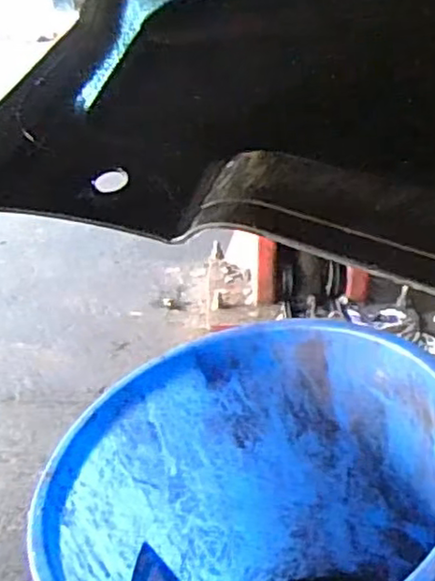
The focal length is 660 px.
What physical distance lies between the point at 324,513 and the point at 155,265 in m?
1.252

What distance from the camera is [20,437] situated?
134.2cm

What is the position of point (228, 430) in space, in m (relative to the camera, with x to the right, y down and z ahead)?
(0.015, 0.175, 0.821)

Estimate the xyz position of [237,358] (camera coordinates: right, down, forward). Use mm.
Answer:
(24, 80, 768)

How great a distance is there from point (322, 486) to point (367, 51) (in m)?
0.644

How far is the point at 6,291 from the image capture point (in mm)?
1890

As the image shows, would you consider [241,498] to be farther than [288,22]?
Yes

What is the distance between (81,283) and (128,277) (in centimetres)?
13.6

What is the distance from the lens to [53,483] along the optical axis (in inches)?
24.95

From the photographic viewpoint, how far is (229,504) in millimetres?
862

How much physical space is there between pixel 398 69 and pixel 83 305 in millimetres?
1473

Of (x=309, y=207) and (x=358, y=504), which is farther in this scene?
(x=358, y=504)

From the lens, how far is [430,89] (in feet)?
1.092

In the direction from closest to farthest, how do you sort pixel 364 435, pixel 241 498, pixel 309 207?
pixel 309 207 < pixel 364 435 < pixel 241 498

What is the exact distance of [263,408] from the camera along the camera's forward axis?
813 mm

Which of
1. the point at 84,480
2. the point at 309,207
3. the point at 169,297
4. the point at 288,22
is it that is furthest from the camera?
the point at 169,297

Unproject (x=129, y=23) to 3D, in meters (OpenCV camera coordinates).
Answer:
(-0.036, -0.111, 0.280)

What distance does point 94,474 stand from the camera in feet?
2.276

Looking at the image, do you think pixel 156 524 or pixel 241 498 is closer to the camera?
pixel 156 524

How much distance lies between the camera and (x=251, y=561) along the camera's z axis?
91.2cm

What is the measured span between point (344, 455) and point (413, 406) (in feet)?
0.530

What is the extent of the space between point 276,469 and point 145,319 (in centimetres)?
89.9

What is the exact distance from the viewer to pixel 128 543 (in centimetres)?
74.0
